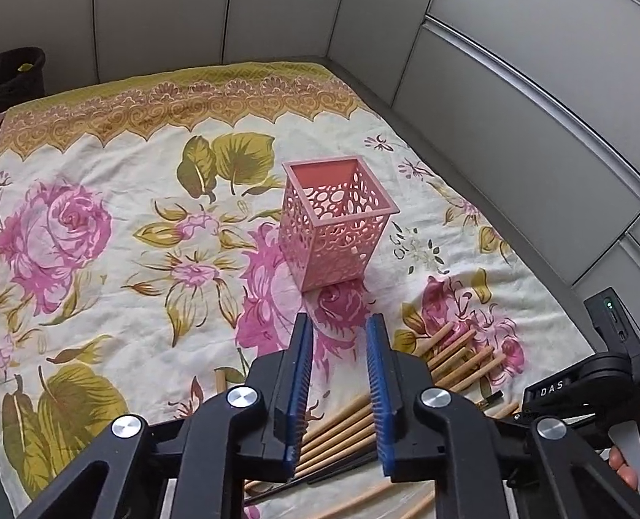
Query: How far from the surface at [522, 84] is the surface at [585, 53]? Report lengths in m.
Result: 0.18 meters
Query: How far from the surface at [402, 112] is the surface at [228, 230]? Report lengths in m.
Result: 0.86 meters
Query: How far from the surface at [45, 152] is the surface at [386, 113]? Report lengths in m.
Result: 0.99 meters
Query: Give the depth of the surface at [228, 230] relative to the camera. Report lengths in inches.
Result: 15 inches
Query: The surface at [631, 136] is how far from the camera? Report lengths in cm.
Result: 52 centimeters
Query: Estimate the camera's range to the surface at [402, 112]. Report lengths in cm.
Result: 107 centimeters
